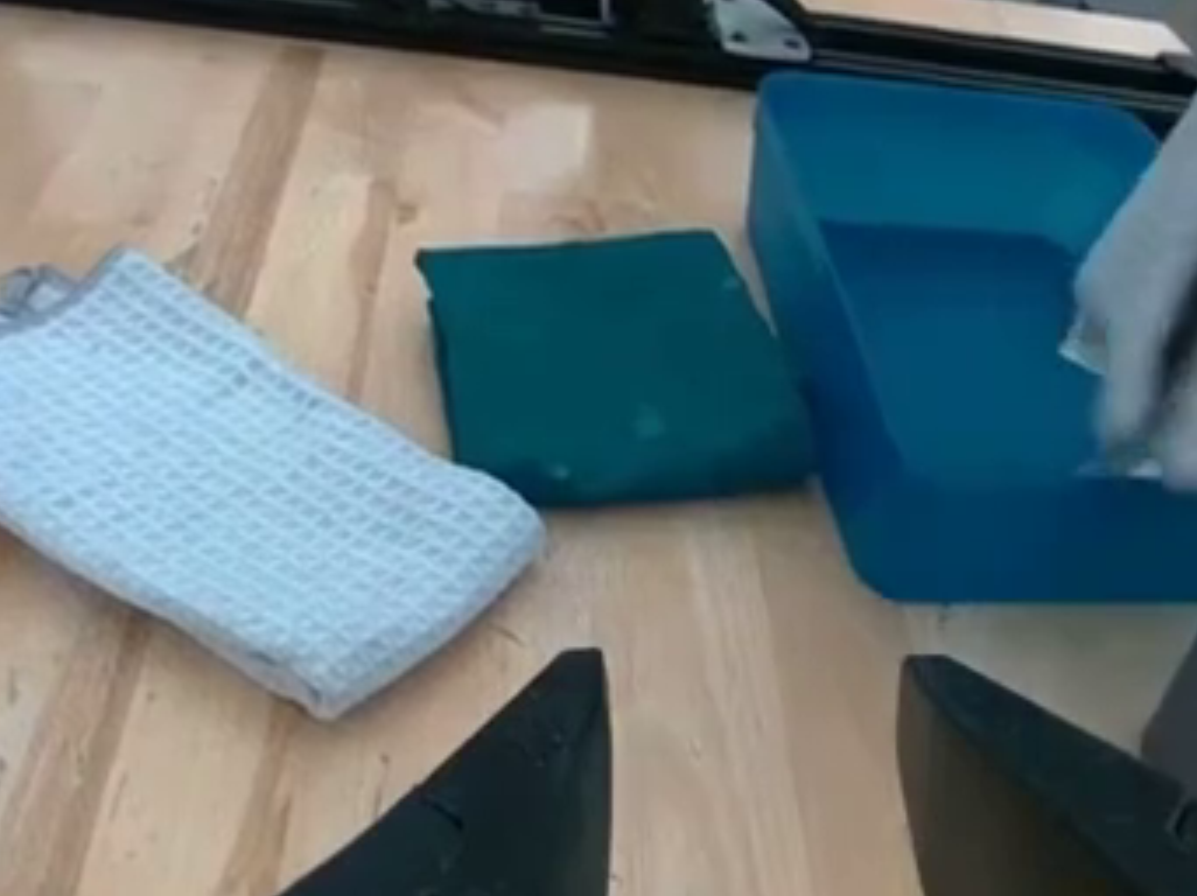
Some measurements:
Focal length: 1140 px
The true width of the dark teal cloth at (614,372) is 123 millimetres.
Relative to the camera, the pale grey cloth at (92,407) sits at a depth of 358 millimetres.
